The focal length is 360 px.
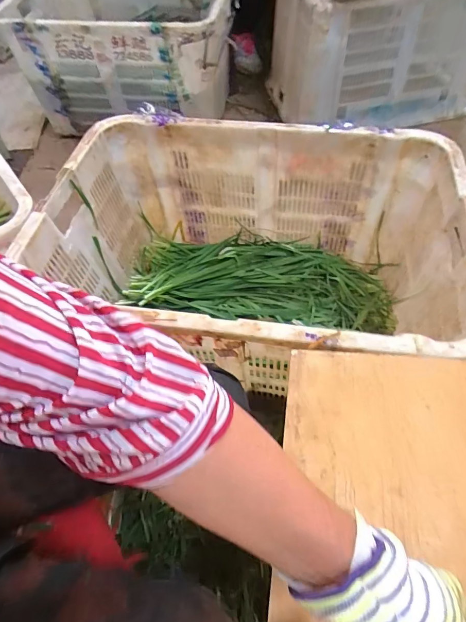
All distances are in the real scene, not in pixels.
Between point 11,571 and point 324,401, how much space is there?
0.319 metres

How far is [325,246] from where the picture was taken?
0.866 meters

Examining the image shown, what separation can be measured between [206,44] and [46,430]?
3.609ft

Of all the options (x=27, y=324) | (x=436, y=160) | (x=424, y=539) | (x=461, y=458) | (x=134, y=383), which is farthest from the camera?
(x=436, y=160)

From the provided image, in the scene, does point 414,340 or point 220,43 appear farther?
point 220,43

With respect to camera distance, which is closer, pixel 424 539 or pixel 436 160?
pixel 424 539

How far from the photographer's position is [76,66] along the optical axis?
118.7 centimetres

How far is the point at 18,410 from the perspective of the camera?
0.168 metres

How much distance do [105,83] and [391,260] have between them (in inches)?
41.53

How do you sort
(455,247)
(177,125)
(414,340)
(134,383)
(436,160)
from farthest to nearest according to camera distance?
1. (177,125)
2. (436,160)
3. (455,247)
4. (414,340)
5. (134,383)

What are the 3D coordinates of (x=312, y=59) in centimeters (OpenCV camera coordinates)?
(23.7, -73.6, 111.0)

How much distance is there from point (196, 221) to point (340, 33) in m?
0.629

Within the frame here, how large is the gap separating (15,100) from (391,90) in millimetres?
1356

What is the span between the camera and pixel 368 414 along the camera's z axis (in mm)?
367

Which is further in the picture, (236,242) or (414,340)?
(236,242)

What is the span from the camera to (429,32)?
1.004 meters

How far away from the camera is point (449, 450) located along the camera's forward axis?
0.337 meters

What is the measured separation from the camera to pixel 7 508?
0.342 m

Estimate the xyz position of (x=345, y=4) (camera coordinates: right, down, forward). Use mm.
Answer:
(272, -733, 916)

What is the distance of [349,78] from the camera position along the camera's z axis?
109.3 cm

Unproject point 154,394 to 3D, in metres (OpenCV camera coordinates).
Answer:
(-0.041, 0.045, 0.191)

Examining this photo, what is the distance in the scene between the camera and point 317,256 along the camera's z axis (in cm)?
85.3

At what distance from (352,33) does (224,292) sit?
774mm
